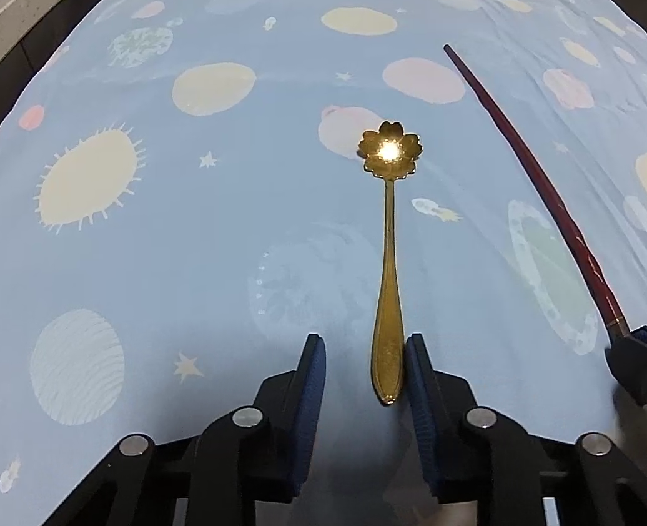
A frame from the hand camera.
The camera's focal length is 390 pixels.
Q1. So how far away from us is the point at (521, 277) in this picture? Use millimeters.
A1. 139 millimeters

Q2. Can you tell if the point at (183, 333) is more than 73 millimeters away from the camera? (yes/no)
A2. Yes

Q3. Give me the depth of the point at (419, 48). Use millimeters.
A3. 217 millimeters

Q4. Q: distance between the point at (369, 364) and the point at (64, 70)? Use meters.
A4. 0.286 meters

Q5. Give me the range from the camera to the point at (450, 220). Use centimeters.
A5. 15.2 centimeters

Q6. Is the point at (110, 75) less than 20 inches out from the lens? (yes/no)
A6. Yes

